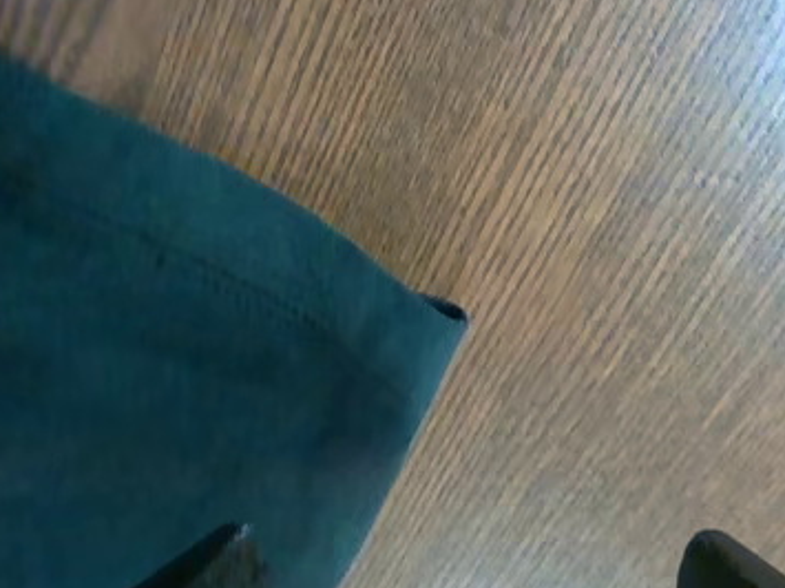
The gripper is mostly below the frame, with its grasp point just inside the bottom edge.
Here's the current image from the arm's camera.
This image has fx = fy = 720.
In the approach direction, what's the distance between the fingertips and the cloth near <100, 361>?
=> 0.075 meters in the pointing direction.
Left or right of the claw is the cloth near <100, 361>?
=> left
